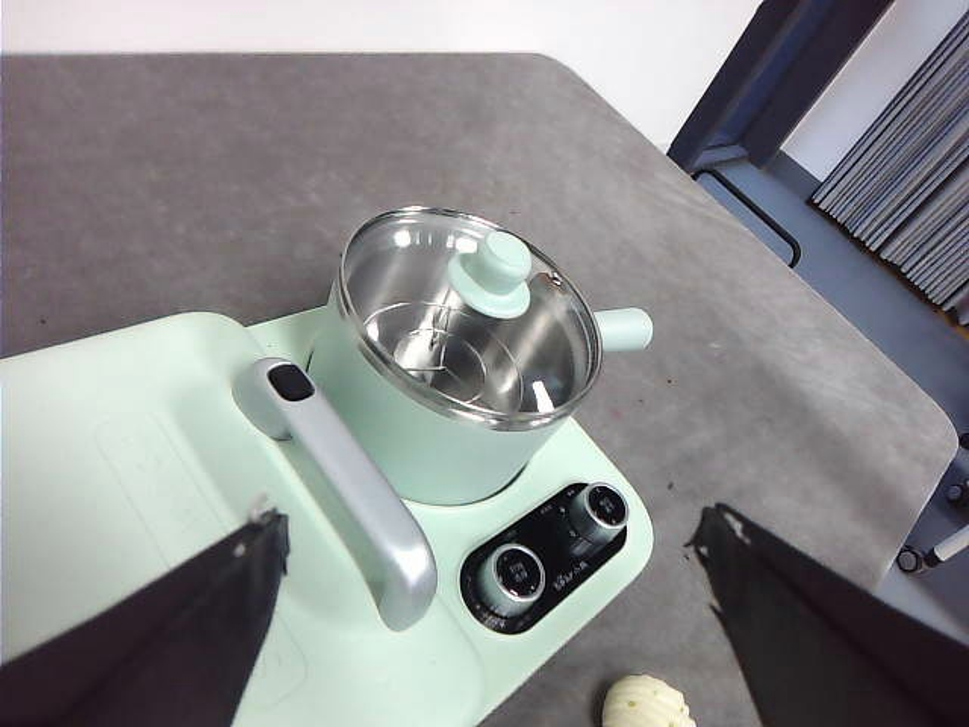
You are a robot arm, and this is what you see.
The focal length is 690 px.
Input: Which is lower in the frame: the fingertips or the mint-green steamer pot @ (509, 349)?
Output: The fingertips.
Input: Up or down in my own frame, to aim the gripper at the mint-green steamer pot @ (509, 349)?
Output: Down.
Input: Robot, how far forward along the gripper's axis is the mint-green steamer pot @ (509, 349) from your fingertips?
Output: 28.5 cm forward.
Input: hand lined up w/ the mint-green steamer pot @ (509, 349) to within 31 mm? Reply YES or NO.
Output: NO
